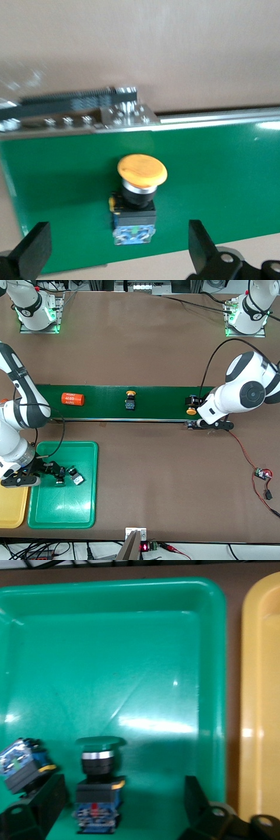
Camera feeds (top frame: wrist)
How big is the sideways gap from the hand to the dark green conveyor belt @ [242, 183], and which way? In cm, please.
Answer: It's 11.9 centimetres to the right.
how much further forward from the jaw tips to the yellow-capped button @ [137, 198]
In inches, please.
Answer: 1.3 inches in the pointing direction.
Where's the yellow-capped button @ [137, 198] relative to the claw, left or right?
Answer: My answer: right.
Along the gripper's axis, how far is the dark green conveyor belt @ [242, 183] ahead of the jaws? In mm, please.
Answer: Looks like 74 millimetres.
